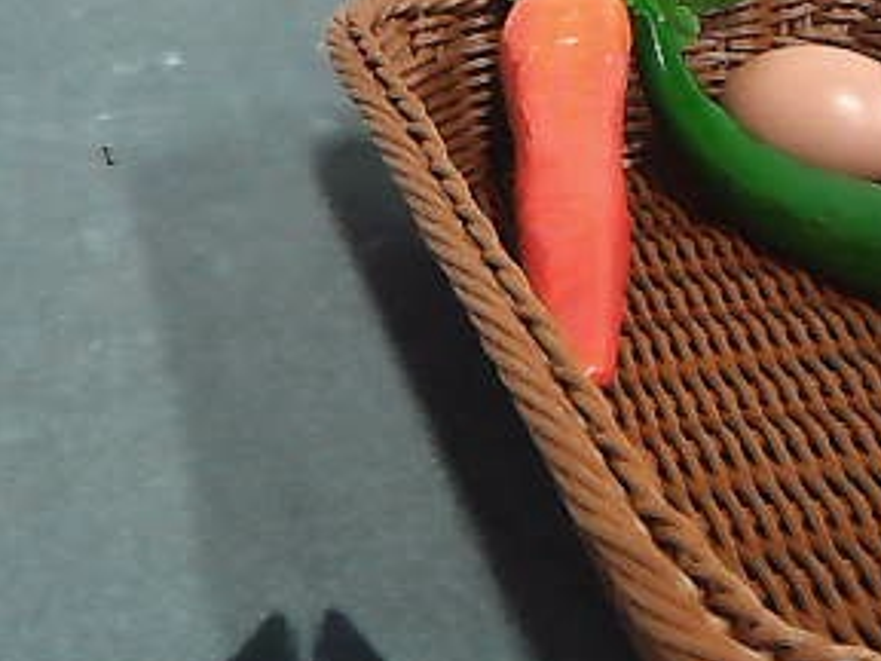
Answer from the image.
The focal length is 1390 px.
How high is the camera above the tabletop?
approximately 8.5 inches

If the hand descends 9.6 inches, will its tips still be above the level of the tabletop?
no

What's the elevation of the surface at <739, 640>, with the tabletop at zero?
approximately 2.5 inches

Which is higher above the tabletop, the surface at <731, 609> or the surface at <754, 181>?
the surface at <731, 609>

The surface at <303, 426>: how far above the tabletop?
approximately 0.0 inches

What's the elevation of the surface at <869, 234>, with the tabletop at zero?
approximately 1.4 inches

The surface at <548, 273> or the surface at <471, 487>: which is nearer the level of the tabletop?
the surface at <471, 487>

